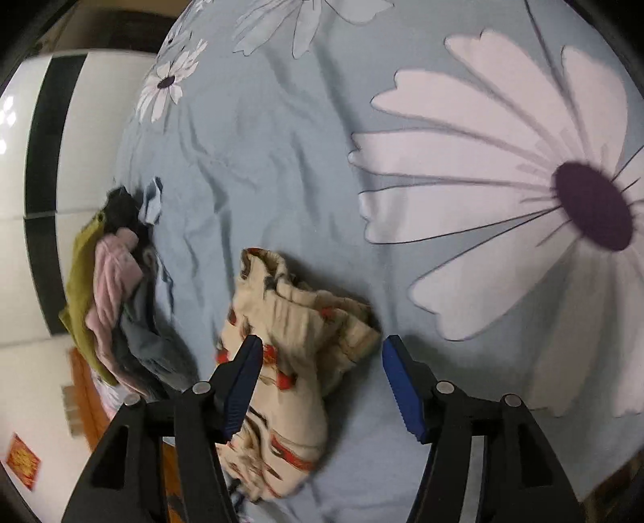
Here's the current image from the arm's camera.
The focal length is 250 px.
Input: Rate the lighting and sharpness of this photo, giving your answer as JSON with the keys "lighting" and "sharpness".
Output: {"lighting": "moderate, somewhat dim indoor light", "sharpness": "mostly clear, slightly soft"}
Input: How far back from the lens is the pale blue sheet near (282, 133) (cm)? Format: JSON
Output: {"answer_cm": 16.2}
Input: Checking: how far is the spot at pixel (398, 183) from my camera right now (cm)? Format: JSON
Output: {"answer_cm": 11.4}
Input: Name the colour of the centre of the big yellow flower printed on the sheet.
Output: The big printed flower has white or pale pink petals rather than yellow ones, and its centre is dark purple.
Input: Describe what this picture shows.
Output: A two-fingered black gripper with blue pads reaches toward a crumpled, patterned beige cloth on a blue flower-print sheet, with a pile of assorted clothes to the left.
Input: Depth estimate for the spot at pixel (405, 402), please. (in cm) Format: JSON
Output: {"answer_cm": 8.2}
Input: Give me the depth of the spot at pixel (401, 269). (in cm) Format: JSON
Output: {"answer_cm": 12.0}
